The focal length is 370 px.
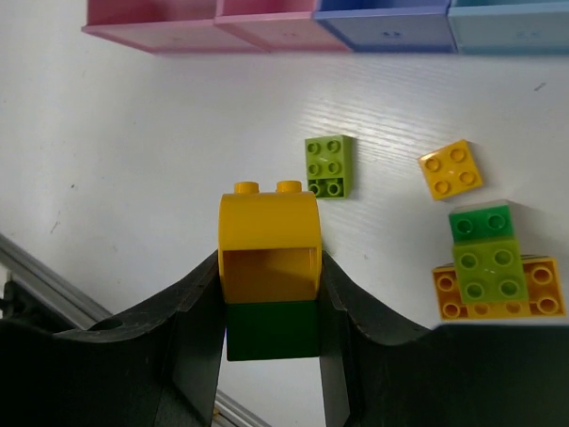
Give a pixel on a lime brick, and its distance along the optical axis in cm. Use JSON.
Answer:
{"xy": [330, 166], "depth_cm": 27.8}

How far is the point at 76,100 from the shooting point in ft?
1.47

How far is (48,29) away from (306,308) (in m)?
0.53

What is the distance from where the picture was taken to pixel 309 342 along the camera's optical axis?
12.3cm

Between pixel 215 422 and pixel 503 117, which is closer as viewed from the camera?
pixel 503 117

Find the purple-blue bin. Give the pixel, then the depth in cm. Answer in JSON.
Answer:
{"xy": [382, 16], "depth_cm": 19.5}

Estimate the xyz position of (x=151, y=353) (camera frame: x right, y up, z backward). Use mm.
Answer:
(-23, -24, -63)

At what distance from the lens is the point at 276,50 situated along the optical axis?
0.31 metres

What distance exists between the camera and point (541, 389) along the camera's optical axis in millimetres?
30

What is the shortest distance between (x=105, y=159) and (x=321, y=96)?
0.915 ft

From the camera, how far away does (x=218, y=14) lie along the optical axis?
9.85 inches

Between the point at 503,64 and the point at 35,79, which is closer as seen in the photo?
the point at 503,64

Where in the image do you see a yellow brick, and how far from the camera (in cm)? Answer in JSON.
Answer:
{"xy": [451, 169], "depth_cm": 23.7}

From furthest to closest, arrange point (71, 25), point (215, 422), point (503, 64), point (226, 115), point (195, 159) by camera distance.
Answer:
1. point (71, 25)
2. point (215, 422)
3. point (195, 159)
4. point (226, 115)
5. point (503, 64)

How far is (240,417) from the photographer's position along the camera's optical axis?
37.4cm

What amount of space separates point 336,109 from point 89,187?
12.96 inches

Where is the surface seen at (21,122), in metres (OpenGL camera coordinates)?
(-0.371, 0.128, -0.516)

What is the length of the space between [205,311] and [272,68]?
0.26 metres

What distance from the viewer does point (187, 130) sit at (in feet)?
1.20

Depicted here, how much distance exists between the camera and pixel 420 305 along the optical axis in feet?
0.90

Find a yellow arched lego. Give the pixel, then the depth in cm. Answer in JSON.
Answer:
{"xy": [269, 246], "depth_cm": 11.5}
